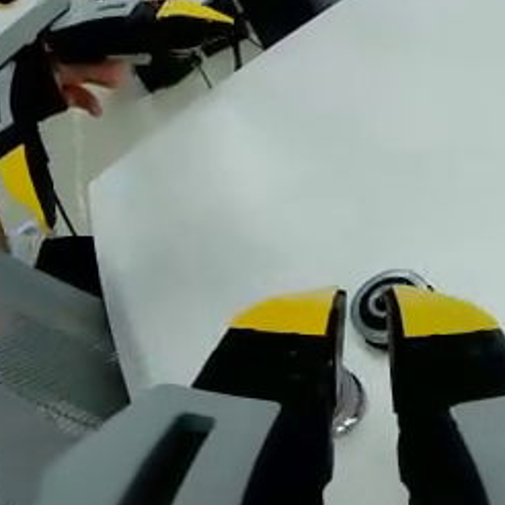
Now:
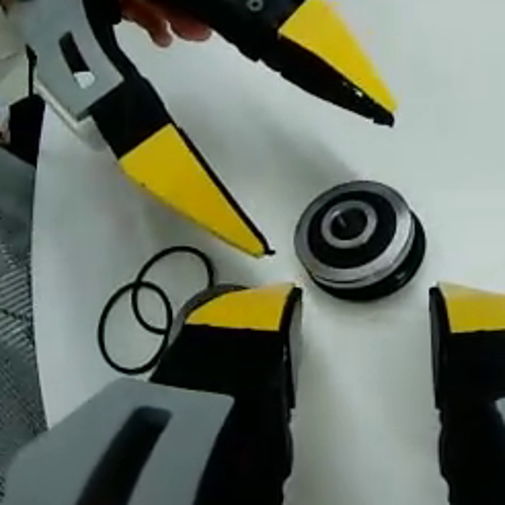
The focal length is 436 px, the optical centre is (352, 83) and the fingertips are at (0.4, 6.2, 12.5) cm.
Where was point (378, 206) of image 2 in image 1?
[404, 283]
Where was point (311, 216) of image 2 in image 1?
[360, 297]
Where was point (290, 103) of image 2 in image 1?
[308, 211]
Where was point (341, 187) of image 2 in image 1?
[379, 276]
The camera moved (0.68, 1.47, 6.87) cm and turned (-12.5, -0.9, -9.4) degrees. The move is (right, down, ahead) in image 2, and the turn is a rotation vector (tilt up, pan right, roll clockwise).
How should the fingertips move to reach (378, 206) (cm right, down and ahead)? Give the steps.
Match in image 1: (404, 283)
Lens distortion: too large to triangulate
Estimated depth: about 14.2 cm
Right of the camera = (x - centre x) * depth / focal length = (378 - 352) * 14.2 / 436 = 0.8 cm
Down from the camera = (y - centre y) * depth / focal length = (206 - 83) * 14.2 / 436 = 4.0 cm
From the fingertips = (right, down, depth) - fingertips = (0.8, 4.0, 14.2) - (0.4, 6.2, 12.5) = (0.4, -2.2, 1.7) cm
Between the fingers? no
